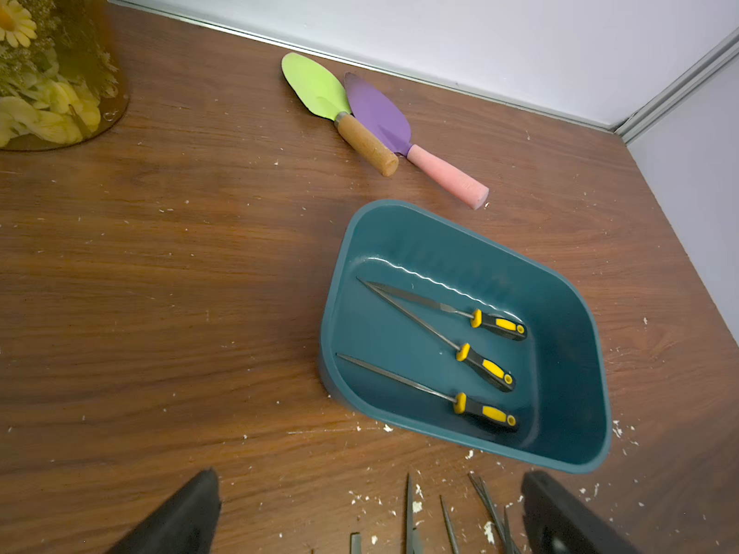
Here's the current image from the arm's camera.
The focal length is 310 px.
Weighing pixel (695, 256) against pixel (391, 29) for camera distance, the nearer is pixel (391, 29).
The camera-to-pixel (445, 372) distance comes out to 28cm.
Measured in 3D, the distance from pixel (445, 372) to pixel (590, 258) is 32cm.
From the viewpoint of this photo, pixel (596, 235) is 49cm away.
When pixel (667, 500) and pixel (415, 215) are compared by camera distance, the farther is pixel (667, 500).
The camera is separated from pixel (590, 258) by 46cm.
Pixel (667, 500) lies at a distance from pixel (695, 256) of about 44cm.
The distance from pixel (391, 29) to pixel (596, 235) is 41cm.
